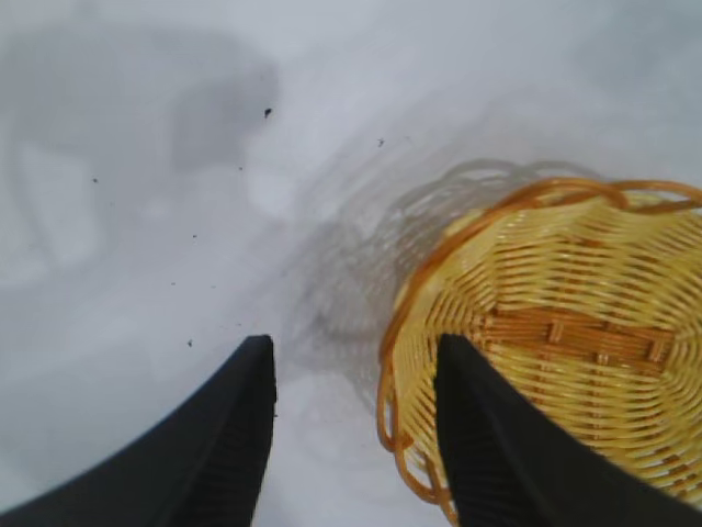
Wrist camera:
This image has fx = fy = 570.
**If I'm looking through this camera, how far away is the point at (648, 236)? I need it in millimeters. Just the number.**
184

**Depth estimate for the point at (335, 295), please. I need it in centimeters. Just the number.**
19.7

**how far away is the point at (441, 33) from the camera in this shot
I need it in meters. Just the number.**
0.181

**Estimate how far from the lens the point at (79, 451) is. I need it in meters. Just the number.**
0.203

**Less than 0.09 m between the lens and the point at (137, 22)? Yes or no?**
no

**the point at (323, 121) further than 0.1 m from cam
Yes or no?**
yes

